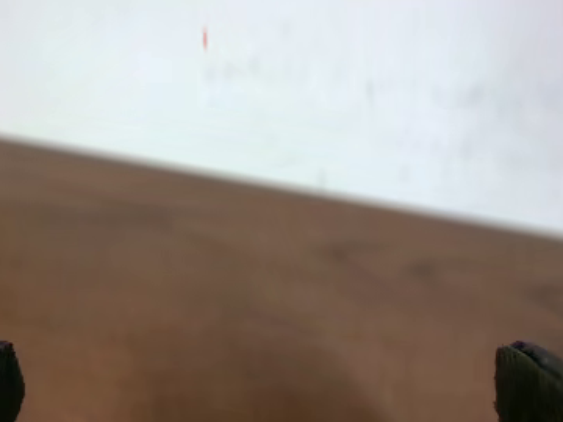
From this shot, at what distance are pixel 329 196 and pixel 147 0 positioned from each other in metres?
0.293

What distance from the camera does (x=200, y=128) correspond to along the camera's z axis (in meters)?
0.583

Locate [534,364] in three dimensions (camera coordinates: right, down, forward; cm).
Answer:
(4.1, 2.5, 8.5)

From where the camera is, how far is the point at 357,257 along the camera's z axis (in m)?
0.532

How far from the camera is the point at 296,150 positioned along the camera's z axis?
57.6cm

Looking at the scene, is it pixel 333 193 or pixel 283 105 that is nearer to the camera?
pixel 283 105

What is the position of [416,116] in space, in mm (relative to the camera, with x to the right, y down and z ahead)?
(138, -97, 525)

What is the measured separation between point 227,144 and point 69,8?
227mm

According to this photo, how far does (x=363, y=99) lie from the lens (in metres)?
0.525

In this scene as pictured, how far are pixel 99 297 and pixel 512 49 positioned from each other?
0.439 meters

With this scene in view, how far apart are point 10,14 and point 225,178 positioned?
309mm

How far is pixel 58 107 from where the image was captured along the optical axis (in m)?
0.603

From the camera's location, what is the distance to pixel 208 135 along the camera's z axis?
1.921ft

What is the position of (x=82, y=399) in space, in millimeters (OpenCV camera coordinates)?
(-147, 139, 370)

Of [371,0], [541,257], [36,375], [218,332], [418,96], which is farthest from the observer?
[541,257]

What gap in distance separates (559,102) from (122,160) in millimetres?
486

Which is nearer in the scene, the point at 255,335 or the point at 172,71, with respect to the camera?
the point at 255,335

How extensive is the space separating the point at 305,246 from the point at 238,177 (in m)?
0.131

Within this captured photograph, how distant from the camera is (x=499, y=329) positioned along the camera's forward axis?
1.537 ft

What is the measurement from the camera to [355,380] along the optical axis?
410 millimetres

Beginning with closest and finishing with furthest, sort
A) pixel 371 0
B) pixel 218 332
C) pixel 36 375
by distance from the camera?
pixel 36 375 → pixel 218 332 → pixel 371 0

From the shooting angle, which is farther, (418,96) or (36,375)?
(418,96)

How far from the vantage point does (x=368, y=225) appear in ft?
1.893
